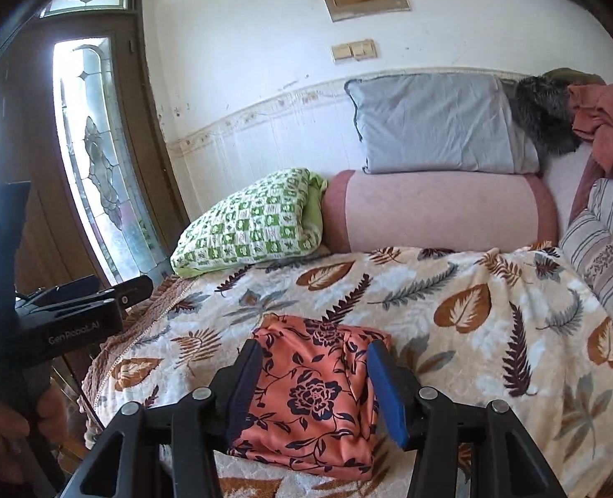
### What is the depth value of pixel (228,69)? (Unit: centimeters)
Depth: 96.4 centimeters.

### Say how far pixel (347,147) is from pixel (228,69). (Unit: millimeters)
Around 711 millimeters, point to point.

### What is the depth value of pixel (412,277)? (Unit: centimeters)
Pixel (412,277) sits about 56.8 centimeters away.

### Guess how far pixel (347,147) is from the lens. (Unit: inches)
Pixel (347,147) sits about 37.7 inches away.

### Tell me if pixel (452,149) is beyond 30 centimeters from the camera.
Yep.

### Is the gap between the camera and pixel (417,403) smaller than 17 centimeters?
Yep.

